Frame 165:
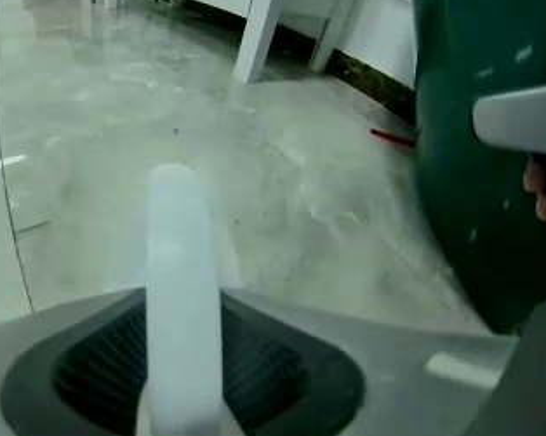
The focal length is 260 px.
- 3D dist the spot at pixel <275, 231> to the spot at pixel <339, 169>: 21.4 cm
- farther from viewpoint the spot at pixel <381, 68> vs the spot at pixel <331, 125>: the spot at pixel <381, 68>
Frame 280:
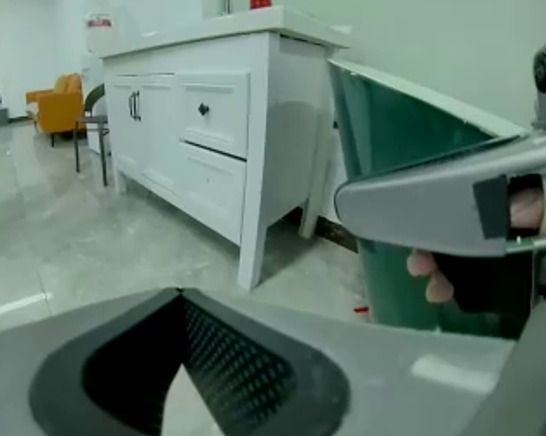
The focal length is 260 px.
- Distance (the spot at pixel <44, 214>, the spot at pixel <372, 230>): 140.5 cm
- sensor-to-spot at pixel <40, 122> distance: 159.9 cm
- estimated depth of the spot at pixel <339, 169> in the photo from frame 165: 47.9 cm
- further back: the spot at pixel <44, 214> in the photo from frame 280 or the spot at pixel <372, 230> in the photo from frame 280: the spot at pixel <44, 214> in the photo from frame 280
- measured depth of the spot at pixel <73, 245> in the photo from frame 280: 84.9 cm
